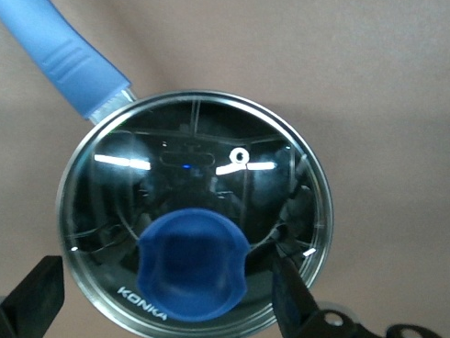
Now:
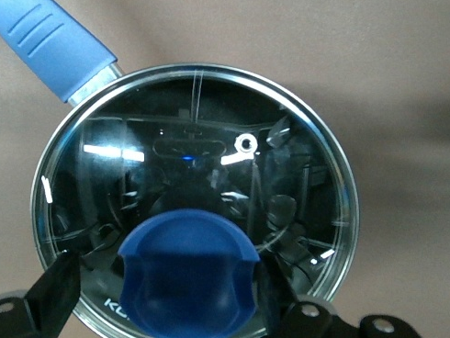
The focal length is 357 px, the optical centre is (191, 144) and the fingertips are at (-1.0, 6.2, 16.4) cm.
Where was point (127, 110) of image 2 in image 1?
[136, 125]
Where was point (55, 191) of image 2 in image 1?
[78, 195]
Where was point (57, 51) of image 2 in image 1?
[83, 78]
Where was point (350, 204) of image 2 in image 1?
[325, 210]
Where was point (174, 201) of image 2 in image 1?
[179, 203]
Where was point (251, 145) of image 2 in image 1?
[243, 157]
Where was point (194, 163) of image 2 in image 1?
[196, 171]
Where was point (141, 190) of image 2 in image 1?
[152, 193]
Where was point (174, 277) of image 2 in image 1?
[181, 263]
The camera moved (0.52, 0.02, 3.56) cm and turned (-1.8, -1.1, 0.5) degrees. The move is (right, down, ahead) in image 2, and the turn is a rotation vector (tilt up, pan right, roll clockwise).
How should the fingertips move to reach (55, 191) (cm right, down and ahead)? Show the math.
In image 1: (78, 195)
Lens distortion: small
With the camera's turn undone = (78, 195) rotated by (1.8, 1.1, -0.5) degrees = (86, 184)
Disparity in x = 86 - 55 = 31 px
Pixels from centre = 86 - 191 = -105 px
Depth = (focal length * move right - pixels from centre * move ahead) / disparity = (357 * 0.52 - (-105) * 3.56) / 31 = (185.64 - (-373.8)) / 31 = 559.44 / 31 = 18.0 cm
Right of the camera = (x - centre x) * depth / focal length = (55 - 191) * 18.0 / 357 = -6.9 cm
Down from the camera = (y - centre y) * depth / focal length = (191 - 144) * 18.0 / 357 = 2.4 cm
Offset = (right, down, depth) - fingertips = (-6.9, 2.4, 18.0) - (-1.0, 6.2, 16.4) = (-5.9, -3.8, 1.6) cm
Is that point where the fingertips would close? no
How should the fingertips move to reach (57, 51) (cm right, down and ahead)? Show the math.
In image 1: (83, 78)
Lens distortion: small
With the camera's turn undone = (83, 78) rotated by (1.8, 1.1, -0.5) degrees = (89, 68)
Disparity in x = 89 - 57 = 32 px
Pixels from centre = 89 - 191 = -102 px
Depth = (focal length * move right - pixels from centre * move ahead) / disparity = (357 * 0.52 - (-102) * 3.56) / 32 = (185.64 - (-363.12)) / 32 = 548.76 / 32 = 17.1 cm
Right of the camera = (x - centre x) * depth / focal length = (57 - 191) * 17.1 / 357 = -6.4 cm
Down from the camera = (y - centre y) * depth / focal length = (51 - 144) * 17.1 / 357 = -4.5 cm
Offset = (right, down, depth) - fingertips = (-6.4, -4.5, 17.1) - (-1.0, 6.2, 16.4) = (-5.4, -10.7, 0.7) cm
Is that point where the fingertips would close? no
